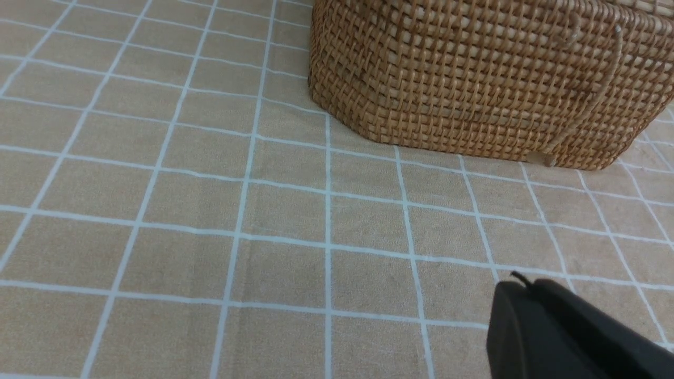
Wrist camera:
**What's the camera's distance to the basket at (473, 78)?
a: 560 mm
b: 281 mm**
b

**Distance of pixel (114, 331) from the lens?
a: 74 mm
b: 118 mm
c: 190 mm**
c

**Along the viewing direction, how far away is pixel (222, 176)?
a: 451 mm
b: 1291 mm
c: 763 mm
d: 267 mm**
d

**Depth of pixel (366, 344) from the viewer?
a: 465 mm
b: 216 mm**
b

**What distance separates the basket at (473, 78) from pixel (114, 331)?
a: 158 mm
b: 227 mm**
b

